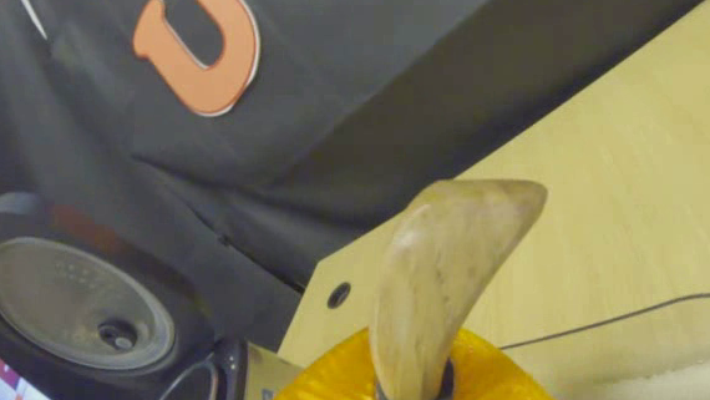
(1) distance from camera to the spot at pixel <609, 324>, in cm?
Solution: 24
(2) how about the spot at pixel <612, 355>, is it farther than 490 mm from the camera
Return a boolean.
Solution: False
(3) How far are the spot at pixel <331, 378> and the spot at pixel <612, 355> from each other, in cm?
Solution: 23
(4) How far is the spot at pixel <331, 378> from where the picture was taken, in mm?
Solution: 107
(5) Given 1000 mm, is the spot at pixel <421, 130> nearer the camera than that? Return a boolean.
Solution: True
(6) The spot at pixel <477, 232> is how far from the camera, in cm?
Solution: 9
